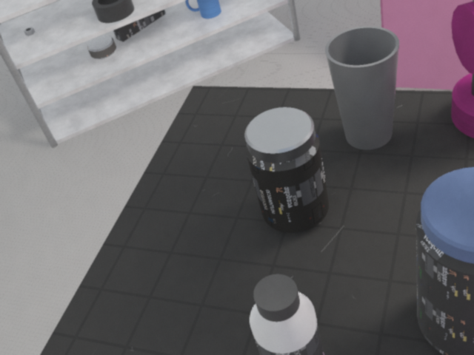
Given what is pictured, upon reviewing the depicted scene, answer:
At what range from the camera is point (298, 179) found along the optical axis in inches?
20.72

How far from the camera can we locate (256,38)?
2.081m

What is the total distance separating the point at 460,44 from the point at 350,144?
0.145 metres

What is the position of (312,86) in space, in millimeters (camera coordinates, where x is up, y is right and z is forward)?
(270, 226, 1843)

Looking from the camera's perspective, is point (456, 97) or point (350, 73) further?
point (456, 97)

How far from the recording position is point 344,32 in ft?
1.980

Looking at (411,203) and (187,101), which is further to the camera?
(187,101)

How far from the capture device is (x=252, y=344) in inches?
19.83

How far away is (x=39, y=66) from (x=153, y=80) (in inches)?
14.16

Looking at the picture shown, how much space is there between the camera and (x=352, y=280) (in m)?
0.528

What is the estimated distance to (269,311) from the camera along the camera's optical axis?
1.340ft

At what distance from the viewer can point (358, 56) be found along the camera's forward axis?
622mm

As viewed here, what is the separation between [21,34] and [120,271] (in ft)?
4.748

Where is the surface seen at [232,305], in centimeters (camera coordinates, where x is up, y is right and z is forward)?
(-11.1, -0.4, 53.5)

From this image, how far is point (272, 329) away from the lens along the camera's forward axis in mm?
419

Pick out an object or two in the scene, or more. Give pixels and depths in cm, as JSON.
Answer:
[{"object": "jar", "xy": [287, 169], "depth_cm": 51.7}]

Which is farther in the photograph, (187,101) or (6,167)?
(6,167)

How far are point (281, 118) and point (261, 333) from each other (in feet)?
0.635
